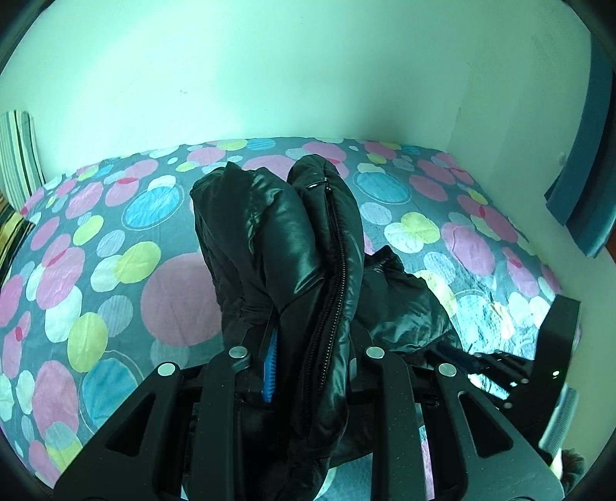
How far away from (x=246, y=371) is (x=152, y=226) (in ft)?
1.56

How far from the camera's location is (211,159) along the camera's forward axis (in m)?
0.62

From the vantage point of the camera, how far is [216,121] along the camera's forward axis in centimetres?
67.0

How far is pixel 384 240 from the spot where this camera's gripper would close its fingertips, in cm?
36.5

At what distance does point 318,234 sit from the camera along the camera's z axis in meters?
0.11

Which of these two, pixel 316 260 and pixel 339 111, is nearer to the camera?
pixel 316 260

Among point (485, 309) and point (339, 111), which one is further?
point (339, 111)

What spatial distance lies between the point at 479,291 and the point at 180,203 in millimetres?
659

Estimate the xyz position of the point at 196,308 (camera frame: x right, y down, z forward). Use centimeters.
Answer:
(-16.8, 8.8, 31.8)

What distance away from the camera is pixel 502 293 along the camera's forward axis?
0.38 metres

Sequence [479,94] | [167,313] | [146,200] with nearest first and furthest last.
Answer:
[167,313] < [146,200] < [479,94]

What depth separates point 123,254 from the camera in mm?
360

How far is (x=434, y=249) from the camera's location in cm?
45.2

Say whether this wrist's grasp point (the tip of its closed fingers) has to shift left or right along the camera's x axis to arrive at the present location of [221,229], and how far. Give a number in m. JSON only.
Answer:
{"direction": "left", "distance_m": 0.045}

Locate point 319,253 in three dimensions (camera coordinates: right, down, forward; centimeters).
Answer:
(0.5, 0.2, 10.3)

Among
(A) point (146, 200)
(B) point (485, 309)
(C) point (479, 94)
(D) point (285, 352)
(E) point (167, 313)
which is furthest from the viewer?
(C) point (479, 94)

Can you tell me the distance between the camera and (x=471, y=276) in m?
0.41

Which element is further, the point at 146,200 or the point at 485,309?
the point at 146,200

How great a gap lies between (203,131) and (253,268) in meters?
0.78

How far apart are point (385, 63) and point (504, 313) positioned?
841 mm

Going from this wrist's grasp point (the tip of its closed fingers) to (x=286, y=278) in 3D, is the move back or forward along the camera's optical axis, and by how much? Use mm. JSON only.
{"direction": "back", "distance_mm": 33}

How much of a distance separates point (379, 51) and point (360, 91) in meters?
0.18

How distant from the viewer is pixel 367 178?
2.059 feet

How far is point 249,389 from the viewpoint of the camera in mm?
60

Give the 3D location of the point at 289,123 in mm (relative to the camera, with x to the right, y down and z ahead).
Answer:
(-66, -435, 740)

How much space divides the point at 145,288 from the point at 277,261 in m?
0.35

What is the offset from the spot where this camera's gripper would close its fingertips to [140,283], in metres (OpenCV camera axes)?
(-0.287, 0.024, 0.198)
